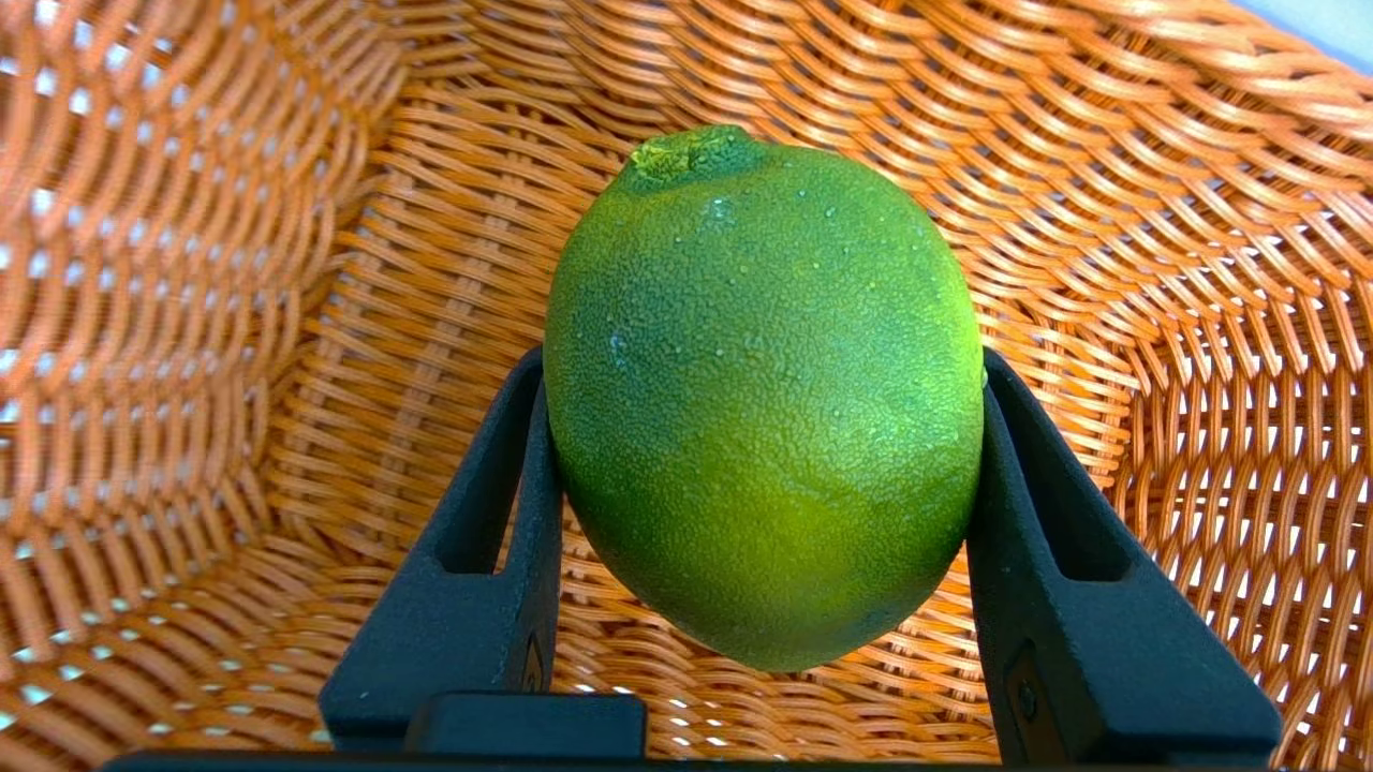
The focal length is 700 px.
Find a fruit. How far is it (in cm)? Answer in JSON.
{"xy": [765, 346], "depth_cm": 8.4}
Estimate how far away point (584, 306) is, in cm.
9.2
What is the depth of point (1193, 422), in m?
0.194
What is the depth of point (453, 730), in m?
0.061
